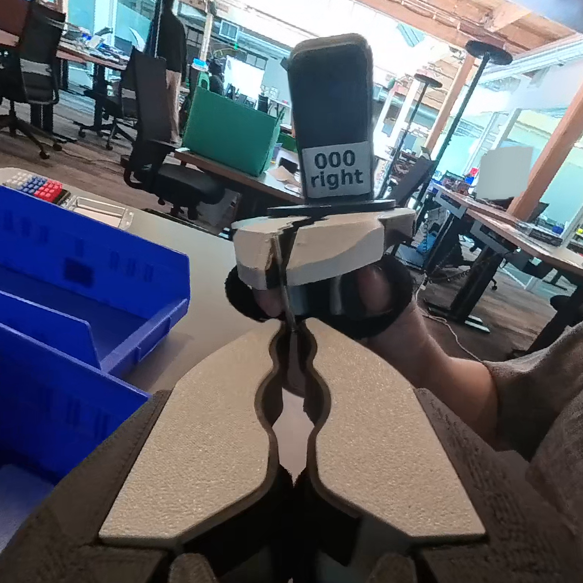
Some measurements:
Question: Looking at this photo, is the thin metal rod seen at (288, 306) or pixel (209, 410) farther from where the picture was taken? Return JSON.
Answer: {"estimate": "thin metal rod seen at (288, 306)"}

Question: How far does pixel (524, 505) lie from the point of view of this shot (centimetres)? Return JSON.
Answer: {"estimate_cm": 6.2}

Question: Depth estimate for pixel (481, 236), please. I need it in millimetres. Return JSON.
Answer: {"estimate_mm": 2798}

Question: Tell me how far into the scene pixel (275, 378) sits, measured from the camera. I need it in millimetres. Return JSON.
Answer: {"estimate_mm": 97}

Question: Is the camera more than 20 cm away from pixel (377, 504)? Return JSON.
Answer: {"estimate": false}

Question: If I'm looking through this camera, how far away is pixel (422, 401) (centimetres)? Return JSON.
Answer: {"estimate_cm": 8.8}

